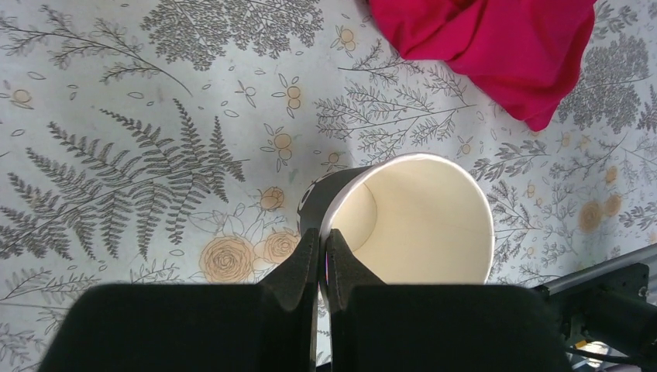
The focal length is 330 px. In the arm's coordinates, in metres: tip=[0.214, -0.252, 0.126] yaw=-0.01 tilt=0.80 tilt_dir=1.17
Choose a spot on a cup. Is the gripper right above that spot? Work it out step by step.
Cup: at (407, 208)
Spot straight below the gripper: (271, 194)
Error right in the image ≈ 0.065 m
Error up in the image ≈ 0.000 m
Image right, in the arm's axes = (cos(yaw), sin(yaw)) = (cos(-0.01), sin(-0.01)) = (1.000, -0.010)
Image up, in the arm's axes = (-sin(yaw), cos(yaw)) = (0.010, 1.000)
Move = error right * image right + error up * image up = 0.065 * (1.000, -0.010) + 0.000 * (0.010, 1.000) = (0.065, -0.001) m
Goal = tip + move = (0.214, -0.252) + (0.065, -0.001) = (0.279, -0.253) m
Length of the move = sqrt(0.065^2 + (-0.001)^2) = 0.065 m
Lined up (within 0.02 m)? 0.065 >= 0.02, so no
